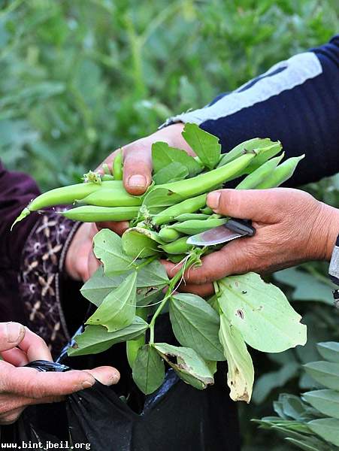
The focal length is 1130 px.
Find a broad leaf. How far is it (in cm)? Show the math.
Pixel: (237, 361)
Opposite edges: (224, 314), (246, 401)
Size in the image = sqrt((246 - 224)**2 + (401 - 314)**2) = 90 px
True size ~ 7.8 cm
Distance = focal length * true size / size in the image = 1130 * 7.8 / 90 = 97.9 cm
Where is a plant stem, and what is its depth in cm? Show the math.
Pixel: (171, 291)
Opposite edges: (149, 343), (193, 252)
Size in the image = sqrt((193 - 149)**2 + (343 - 252)**2) = 101 px
True size ~ 9.1 cm
Distance = focal length * true size / size in the image = 1130 * 9.1 / 101 = 101.8 cm
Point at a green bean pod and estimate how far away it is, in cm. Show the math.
Pixel: (210, 178)
Opposite edges: (155, 189), (258, 154)
Size in the image = sqrt((258 - 155)**2 + (189 - 154)**2) = 109 px
True size ~ 10.0 cm
Distance = focal length * true size / size in the image = 1130 * 10.0 / 109 = 103.7 cm
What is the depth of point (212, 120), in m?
1.211
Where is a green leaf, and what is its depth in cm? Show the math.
Pixel: (261, 313)
Opposite edges: (222, 279), (302, 344)
Size in the image = sqrt((302 - 222)**2 + (344 - 279)**2) = 103 px
True size ~ 9.1 cm
Distance = focal length * true size / size in the image = 1130 * 9.1 / 103 = 99.8 cm
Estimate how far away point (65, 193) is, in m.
1.065
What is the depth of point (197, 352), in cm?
102.8
